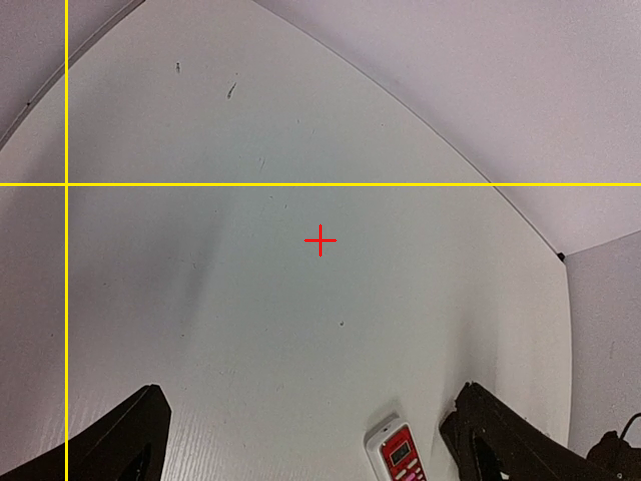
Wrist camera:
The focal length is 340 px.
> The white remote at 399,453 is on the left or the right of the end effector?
Right.
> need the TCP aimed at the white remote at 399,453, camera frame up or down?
Down.
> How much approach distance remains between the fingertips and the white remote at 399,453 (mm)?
Approximately 105 mm.
